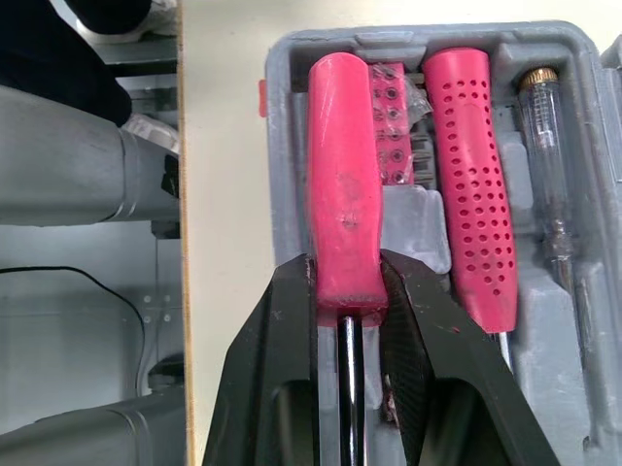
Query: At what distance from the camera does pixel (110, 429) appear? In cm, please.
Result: 29.7 centimetres
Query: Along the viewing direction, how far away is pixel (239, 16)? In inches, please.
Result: 6.2 inches
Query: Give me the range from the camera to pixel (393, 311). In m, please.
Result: 0.082 metres
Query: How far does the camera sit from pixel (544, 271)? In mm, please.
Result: 134 millimetres
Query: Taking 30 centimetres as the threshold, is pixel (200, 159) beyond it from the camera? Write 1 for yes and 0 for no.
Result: 0
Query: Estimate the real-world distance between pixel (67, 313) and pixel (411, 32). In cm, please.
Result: 91.3 centimetres
